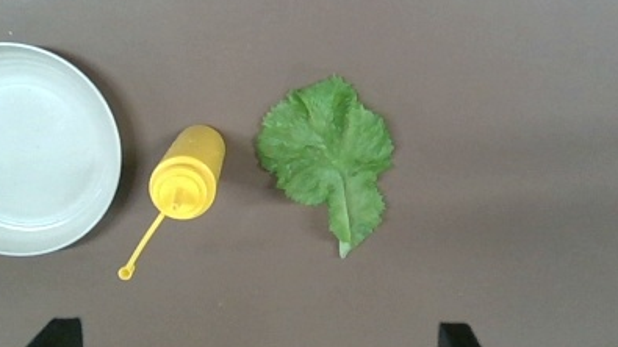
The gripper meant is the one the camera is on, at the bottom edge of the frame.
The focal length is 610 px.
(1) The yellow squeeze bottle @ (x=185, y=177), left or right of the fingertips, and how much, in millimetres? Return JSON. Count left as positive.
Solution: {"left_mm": 72}
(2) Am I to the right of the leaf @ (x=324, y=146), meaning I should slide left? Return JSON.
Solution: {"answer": false}
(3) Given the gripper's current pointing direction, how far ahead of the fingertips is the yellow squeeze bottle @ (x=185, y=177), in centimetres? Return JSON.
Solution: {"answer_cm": 26.5}
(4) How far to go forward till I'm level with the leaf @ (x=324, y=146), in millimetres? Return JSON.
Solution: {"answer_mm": 382}
